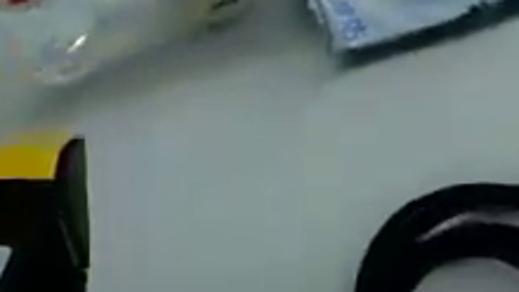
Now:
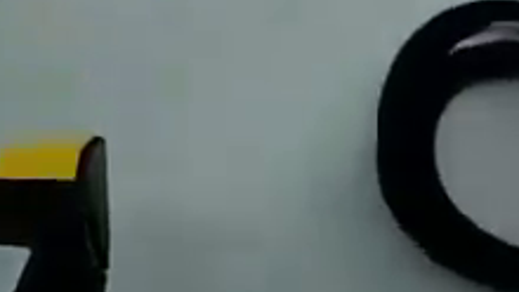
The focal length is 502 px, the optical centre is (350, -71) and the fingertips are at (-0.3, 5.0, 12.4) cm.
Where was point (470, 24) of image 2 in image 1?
[440, 209]
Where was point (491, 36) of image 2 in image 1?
[460, 219]
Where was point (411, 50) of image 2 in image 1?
[385, 236]
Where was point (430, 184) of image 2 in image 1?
out of view
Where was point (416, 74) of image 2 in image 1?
[387, 263]
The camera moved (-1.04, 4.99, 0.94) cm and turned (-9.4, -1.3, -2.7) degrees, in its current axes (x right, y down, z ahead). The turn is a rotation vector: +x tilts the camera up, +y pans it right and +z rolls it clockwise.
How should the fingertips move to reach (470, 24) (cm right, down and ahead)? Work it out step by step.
Same point in image 1: (440, 209)
Lens distortion: too large to triangulate
Depth by eye ≈ 18.2 cm
Right of the camera ≈ 4.5 cm
Down from the camera ≈ 3.6 cm
From the fingertips = (right, down, depth) − fingertips = (4.5, 3.6, 18.2) − (-0.3, 5.0, 12.4) = (4.8, -1.4, 5.8) cm
Between the fingers? no
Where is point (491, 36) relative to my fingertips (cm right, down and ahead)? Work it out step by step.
Same point in image 1: (460, 219)
Lens distortion: too large to triangulate
Depth by eye ≈ 18.5 cm
Right of the camera ≈ 5.4 cm
Down from the camera ≈ 4.1 cm
From the fingertips = (right, down, depth) − fingertips = (5.4, 4.1, 18.5) − (-0.3, 5.0, 12.4) = (5.7, -0.9, 6.1) cm
Between the fingers? no
